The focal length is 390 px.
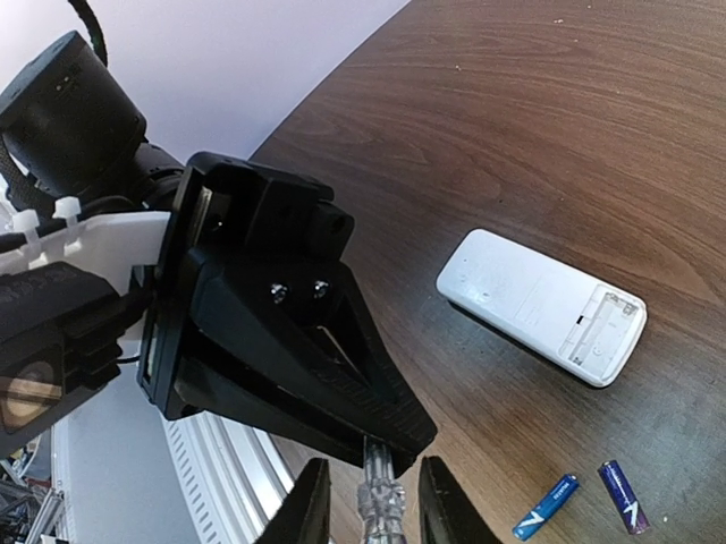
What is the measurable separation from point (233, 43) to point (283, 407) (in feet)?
2.036

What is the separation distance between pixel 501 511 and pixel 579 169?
0.777ft

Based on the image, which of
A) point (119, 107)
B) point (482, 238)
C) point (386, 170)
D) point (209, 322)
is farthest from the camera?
point (386, 170)

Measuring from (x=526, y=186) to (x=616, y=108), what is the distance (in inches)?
4.42

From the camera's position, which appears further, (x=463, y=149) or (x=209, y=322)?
(x=463, y=149)

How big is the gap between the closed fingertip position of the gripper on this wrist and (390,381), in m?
0.031

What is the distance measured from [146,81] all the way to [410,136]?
16.99 inches

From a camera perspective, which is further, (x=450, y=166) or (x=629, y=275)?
(x=450, y=166)

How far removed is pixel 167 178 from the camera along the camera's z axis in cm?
15.4

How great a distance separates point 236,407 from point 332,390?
0.115 feet

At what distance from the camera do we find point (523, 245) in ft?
0.822

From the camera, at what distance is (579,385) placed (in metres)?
0.187

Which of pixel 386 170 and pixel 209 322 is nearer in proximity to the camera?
pixel 209 322

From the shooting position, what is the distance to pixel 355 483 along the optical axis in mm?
227

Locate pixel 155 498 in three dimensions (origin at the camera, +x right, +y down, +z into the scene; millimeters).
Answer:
(-233, 250, 325)

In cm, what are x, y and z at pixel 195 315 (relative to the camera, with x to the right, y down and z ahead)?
(-5.1, 1.4, 10.6)

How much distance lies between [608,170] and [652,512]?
8.81 inches

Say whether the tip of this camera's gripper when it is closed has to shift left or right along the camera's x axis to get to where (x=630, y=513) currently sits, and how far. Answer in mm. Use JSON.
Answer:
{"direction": "right", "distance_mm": 126}

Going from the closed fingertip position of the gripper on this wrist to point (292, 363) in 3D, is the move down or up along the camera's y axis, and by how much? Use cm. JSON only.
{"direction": "up", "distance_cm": 3.0}

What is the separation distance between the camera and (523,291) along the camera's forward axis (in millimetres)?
216

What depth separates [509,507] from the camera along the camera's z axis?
6.84 inches

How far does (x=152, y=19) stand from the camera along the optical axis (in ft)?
1.452

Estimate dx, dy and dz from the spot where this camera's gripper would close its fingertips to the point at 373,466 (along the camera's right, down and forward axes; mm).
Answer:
(0, -3, 1)

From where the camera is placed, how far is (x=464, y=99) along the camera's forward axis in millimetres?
364

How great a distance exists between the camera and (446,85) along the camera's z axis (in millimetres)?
393

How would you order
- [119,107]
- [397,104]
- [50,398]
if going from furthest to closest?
[397,104]
[119,107]
[50,398]

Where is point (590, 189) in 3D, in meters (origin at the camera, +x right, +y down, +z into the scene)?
(0.157, -0.057, 0.238)
